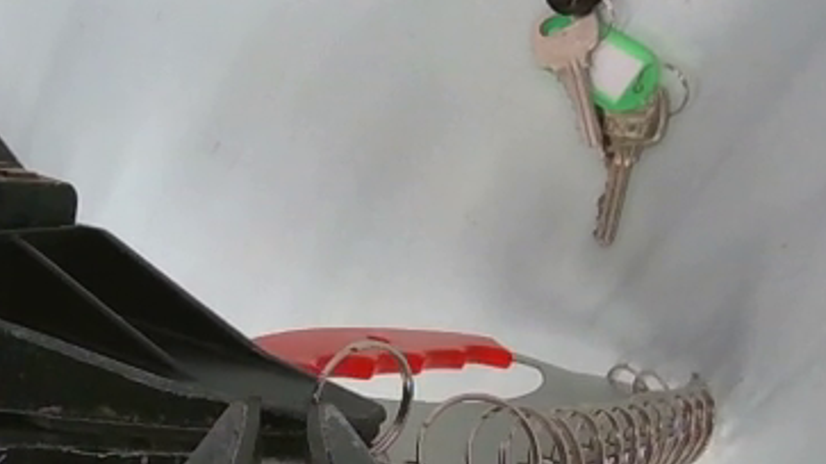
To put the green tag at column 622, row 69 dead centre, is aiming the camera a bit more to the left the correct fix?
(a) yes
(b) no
b
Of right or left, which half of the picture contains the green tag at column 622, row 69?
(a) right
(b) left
a
